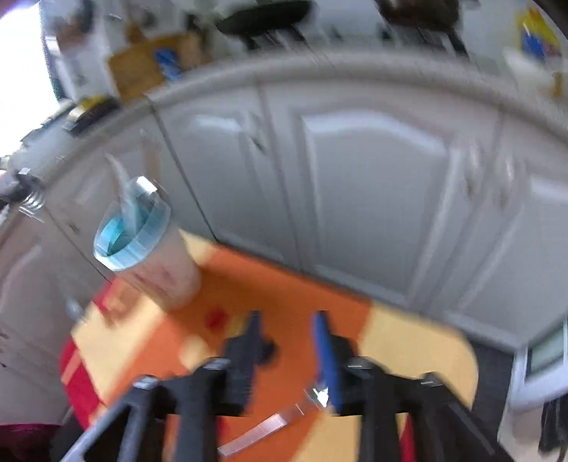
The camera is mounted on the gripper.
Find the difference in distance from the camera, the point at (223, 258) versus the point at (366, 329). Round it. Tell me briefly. 12 centimeters more distance.
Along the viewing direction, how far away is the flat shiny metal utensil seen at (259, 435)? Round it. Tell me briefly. Its depth is about 17 centimeters.
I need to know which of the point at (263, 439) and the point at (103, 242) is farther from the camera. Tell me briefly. The point at (103, 242) is further away.
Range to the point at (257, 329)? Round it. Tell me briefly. The depth is 10 centimeters.
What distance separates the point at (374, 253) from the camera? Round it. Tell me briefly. 58 centimeters.
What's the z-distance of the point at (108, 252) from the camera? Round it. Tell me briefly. Estimated at 26 centimeters.
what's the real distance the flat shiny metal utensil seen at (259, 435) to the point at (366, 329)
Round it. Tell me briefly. I'd say 17 centimeters.
